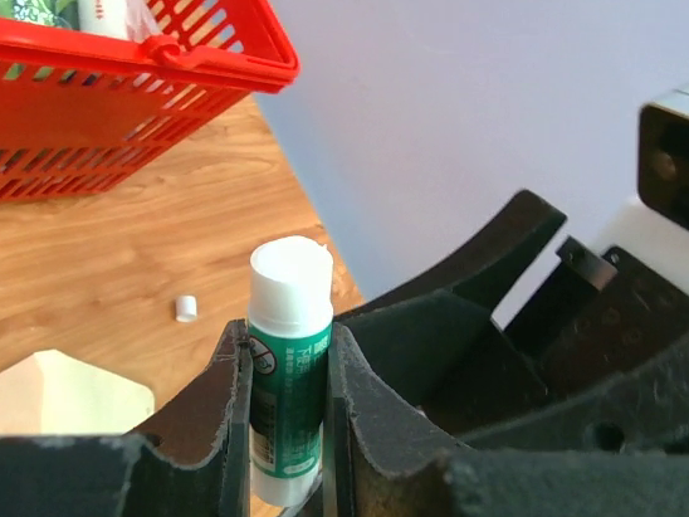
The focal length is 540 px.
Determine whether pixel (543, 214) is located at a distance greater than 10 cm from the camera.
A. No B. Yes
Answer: B
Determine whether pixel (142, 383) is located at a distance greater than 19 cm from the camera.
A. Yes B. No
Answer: A
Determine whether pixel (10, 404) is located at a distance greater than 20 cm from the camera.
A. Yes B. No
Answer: A
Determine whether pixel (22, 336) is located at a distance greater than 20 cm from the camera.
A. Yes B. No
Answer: A
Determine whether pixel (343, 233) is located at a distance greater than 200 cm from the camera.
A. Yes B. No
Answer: B
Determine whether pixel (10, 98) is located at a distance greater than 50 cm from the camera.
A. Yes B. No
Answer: B
